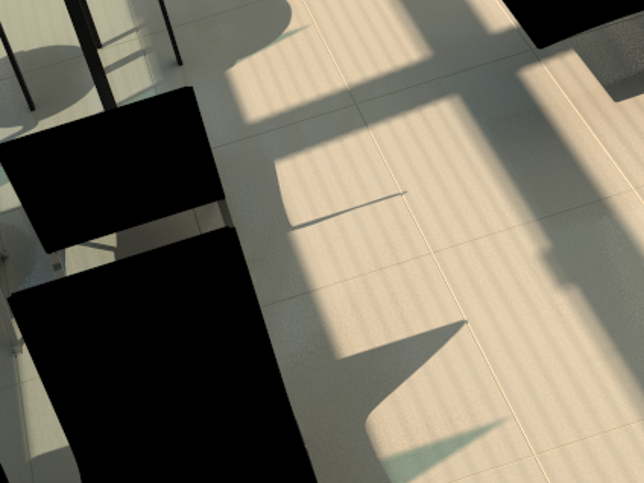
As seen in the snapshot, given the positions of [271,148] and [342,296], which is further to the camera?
[271,148]

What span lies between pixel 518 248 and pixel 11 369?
6.51ft

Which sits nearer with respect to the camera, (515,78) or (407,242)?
(407,242)

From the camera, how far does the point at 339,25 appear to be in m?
6.58

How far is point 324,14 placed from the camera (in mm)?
6688

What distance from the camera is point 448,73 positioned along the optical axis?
6076mm

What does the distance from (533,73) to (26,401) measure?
2.61 metres

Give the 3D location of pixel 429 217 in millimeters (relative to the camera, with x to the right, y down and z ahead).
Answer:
(423, -85, 5306)

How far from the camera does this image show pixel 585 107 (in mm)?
5681

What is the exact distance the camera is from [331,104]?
19.9ft

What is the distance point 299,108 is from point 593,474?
8.35 feet

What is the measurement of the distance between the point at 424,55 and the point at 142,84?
4.43 ft

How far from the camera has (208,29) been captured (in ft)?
22.3

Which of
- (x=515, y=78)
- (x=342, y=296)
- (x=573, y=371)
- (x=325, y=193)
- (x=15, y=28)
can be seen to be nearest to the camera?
(x=573, y=371)

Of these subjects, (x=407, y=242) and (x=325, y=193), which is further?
(x=325, y=193)

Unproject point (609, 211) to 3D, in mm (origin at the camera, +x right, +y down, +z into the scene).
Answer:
(1097, -107, 5121)

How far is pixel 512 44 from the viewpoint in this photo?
20.2 ft

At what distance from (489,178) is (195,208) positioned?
4.04ft

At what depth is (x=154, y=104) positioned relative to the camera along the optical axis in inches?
185

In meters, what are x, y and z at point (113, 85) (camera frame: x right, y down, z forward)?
(-0.99, -0.72, 6.56)

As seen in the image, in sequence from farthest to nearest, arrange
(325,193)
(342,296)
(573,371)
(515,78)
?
1. (515,78)
2. (325,193)
3. (342,296)
4. (573,371)

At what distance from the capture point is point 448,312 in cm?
486

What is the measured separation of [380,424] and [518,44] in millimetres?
2331
